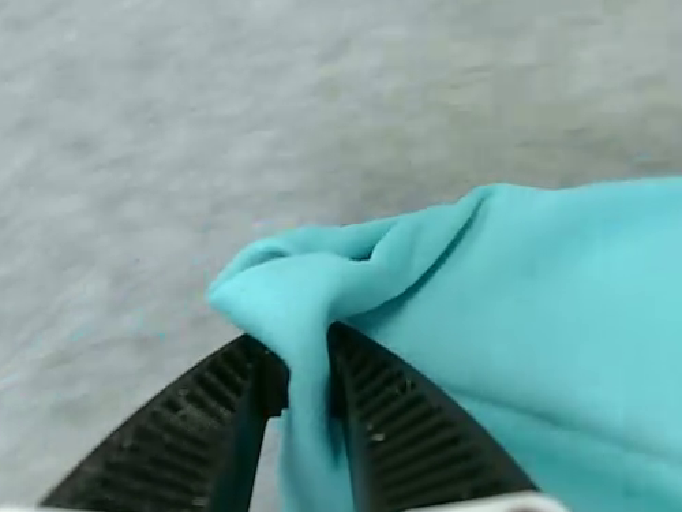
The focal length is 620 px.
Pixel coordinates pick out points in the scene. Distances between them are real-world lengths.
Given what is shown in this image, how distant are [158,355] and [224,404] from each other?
10.3 cm

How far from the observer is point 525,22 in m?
0.247

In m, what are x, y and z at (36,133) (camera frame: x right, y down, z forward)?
(-0.099, -0.040, 0.198)

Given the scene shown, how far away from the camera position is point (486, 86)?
0.240 meters

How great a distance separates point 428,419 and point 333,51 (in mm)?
163

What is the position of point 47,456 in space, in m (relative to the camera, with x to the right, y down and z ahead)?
(-0.088, 0.060, 0.188)

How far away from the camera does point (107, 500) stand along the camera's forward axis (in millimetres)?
83

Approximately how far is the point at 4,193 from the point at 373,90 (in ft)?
0.426

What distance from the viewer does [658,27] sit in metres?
0.262

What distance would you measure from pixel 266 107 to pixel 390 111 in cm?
4.6

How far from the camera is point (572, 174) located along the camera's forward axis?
244 millimetres

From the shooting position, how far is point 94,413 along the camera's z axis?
193mm

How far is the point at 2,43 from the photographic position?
0.651ft

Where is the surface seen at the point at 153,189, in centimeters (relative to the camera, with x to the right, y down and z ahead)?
(-6.3, -2.2, 20.6)

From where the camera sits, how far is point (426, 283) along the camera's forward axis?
0.530 feet

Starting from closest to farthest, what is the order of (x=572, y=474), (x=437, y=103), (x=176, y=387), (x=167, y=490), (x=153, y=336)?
1. (x=167, y=490)
2. (x=176, y=387)
3. (x=572, y=474)
4. (x=153, y=336)
5. (x=437, y=103)

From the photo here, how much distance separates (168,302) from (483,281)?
0.102 m

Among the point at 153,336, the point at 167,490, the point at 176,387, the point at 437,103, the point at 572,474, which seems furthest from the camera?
the point at 437,103

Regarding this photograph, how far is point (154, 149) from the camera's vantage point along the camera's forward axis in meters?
0.207

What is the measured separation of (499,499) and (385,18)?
19.3cm

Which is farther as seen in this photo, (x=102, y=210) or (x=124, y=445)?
(x=102, y=210)

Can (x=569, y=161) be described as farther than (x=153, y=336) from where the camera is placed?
Yes

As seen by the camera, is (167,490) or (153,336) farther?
(153,336)
